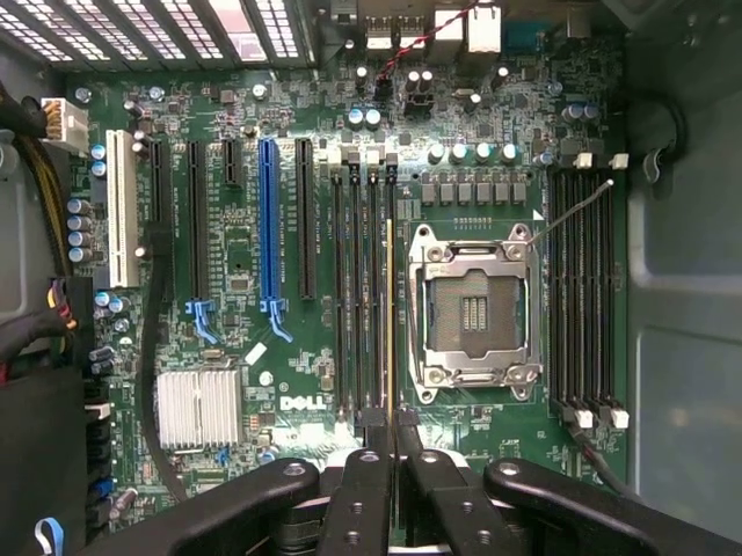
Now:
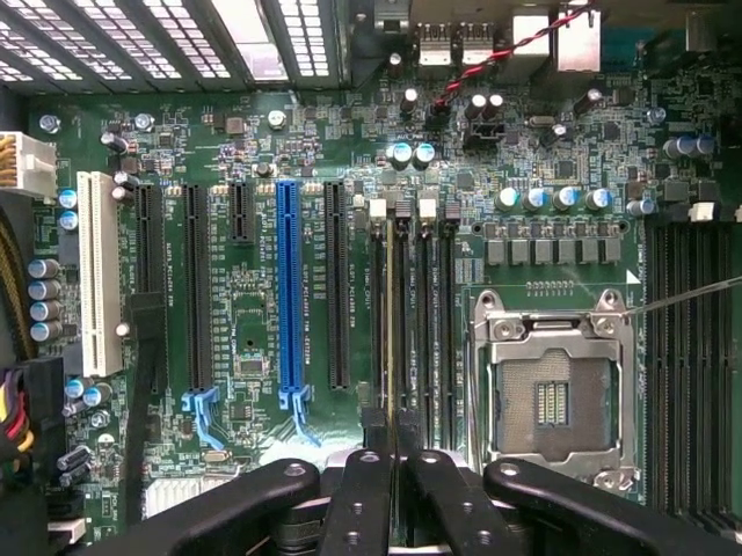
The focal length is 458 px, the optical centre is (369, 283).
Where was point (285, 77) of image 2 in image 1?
[265, 58]
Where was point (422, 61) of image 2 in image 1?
[369, 46]
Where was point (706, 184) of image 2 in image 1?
[595, 142]
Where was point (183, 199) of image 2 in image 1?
[187, 153]
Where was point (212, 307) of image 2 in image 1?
[209, 237]
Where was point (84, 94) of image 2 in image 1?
[109, 72]
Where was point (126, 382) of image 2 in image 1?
[142, 297]
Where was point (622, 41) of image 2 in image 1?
[524, 30]
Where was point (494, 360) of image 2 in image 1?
[428, 277]
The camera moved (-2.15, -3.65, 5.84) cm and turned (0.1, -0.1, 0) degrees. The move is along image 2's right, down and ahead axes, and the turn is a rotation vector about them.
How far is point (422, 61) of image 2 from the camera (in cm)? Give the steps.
In image 1: (369, 46)
Lens distortion: small
Without the rotation = (369, 46) rotated by (-0.1, 0.1, 0) degrees = (370, 47)
Disparity in x = 370 − 422 = -52 px
Pixels from centre = 370 − 369 = 1 px
Depth = (focal length × move right − pixels from centre × move ahead) / disparity = (458 × (-2.15) − 1 × 5.84) / (-52) = (-984.7 − 5.84) / (-52) = -990.54 / (-52) = 19.0 cm
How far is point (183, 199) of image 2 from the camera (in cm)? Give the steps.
In image 1: (187, 153)
Lens distortion: small
Without the rotation = (187, 153) rotated by (-0.1, 0.1, 0) degrees = (188, 154)
Disparity in y = 154 − 199 = -45 px
Pixels from centre = 154 − 283 = -129 px
Depth = (focal length × move down − pixels from centre × move ahead) / disparity = (458 × (-3.65) − (-129) × 5.84) / (-45) = (-1671.7 − (-753.36)) / (-45) = -918.34 / (-45) = 20.4 cm
